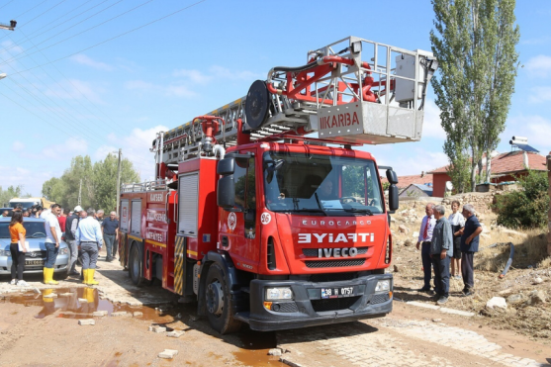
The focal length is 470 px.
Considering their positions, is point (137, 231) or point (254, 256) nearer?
point (254, 256)

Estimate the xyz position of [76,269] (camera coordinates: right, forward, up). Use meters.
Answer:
(-5.63, 13.46, -2.44)

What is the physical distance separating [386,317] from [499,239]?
6799mm

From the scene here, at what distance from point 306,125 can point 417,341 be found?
3.56 metres

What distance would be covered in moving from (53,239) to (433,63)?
915 centimetres

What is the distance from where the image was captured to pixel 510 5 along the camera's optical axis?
26513mm

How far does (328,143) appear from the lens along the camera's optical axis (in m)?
6.60

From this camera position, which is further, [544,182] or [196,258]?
[544,182]

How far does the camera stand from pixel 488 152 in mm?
26664

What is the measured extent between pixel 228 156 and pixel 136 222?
17.5 ft

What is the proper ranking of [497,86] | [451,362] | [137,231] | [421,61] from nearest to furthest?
1. [451,362]
2. [421,61]
3. [137,231]
4. [497,86]

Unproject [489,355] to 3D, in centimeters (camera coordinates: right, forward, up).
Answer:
(256, 554, -206)

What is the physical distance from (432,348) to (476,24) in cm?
2562

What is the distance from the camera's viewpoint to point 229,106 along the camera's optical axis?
353 inches

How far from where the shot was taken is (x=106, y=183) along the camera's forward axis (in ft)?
205

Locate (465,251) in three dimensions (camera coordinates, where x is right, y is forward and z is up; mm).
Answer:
(3509, 8588, -1262)

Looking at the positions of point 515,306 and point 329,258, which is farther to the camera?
point 515,306

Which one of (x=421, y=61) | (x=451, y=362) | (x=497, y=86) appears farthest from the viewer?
(x=497, y=86)

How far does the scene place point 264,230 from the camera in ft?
18.7

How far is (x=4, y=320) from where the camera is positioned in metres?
7.32

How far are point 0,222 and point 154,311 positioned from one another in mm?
5939

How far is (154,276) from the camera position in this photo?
30.8ft

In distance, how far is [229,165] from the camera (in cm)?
602
